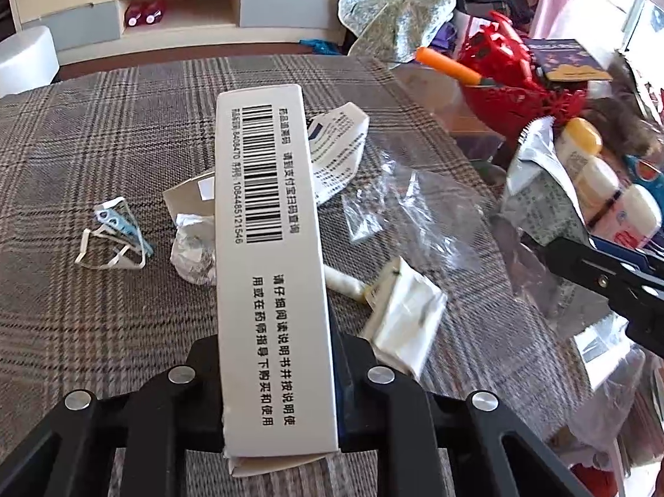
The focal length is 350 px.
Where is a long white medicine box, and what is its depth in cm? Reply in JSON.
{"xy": [269, 255], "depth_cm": 7.7}
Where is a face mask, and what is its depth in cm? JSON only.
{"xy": [115, 238], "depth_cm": 24.0}
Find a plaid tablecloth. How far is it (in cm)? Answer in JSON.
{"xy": [3, 227], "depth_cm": 23.4}
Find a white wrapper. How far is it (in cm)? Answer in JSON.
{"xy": [400, 311], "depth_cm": 17.6}
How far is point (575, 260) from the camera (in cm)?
11.7
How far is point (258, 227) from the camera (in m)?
0.079
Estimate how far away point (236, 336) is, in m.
0.071
